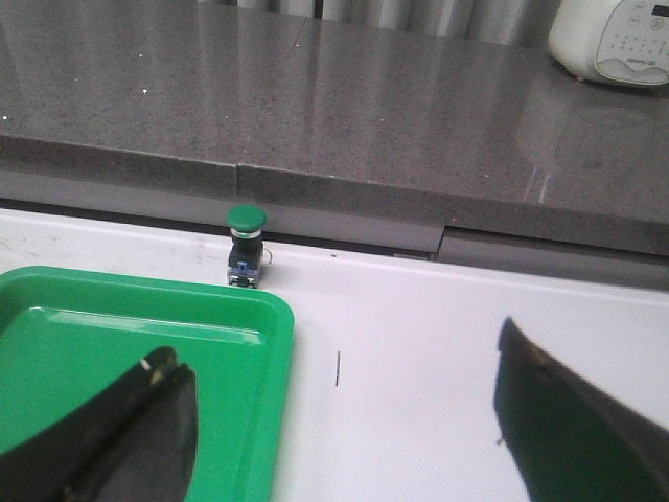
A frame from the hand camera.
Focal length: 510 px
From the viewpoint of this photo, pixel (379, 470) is 375 millimeters away.
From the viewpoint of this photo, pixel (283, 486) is 358 millimeters away.
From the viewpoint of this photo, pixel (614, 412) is 81 millimeters away.
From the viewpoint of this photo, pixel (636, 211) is 536 millimeters away.
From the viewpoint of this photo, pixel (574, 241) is 544 millimeters away.
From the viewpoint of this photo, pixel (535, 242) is 567 millimeters away.
